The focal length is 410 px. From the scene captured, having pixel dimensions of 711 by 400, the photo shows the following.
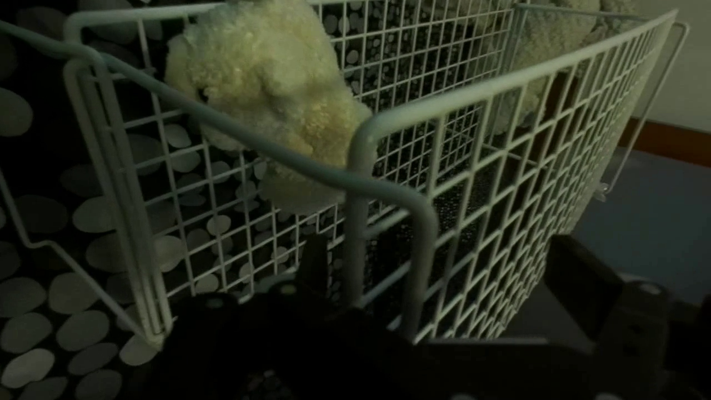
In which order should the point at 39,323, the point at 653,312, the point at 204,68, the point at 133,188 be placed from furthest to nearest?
1. the point at 39,323
2. the point at 133,188
3. the point at 204,68
4. the point at 653,312

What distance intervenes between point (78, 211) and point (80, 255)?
0.151 feet

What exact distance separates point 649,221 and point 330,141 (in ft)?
3.47

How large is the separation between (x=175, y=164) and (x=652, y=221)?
109.3 centimetres

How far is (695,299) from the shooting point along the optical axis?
3.224ft

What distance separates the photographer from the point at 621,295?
11.3cm

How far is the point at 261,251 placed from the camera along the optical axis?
1.878ft

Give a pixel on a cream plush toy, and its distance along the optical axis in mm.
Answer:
[266, 71], 194 mm

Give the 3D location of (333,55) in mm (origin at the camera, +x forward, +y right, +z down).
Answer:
(269, -17, -97)

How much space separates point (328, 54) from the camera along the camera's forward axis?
26.1 cm

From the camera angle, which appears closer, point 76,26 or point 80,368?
point 76,26

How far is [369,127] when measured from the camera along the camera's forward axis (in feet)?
0.33

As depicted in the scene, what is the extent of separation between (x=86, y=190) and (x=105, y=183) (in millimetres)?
184

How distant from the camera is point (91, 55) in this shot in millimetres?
194

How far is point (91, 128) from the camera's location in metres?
0.22

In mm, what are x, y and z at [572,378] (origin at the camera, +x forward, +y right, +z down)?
(78, 41, 34)

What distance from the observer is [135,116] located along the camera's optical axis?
38.4cm

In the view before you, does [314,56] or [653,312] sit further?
[314,56]
